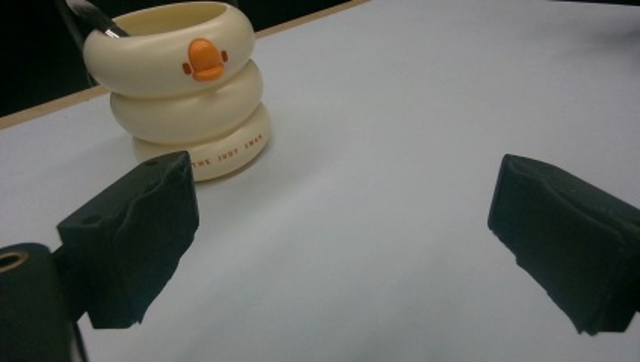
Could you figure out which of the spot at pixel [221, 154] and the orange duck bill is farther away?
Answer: The spot at pixel [221, 154].
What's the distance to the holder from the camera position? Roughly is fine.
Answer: Approximately 19 centimeters.
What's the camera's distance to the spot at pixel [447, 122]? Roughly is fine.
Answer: Approximately 27 centimeters.
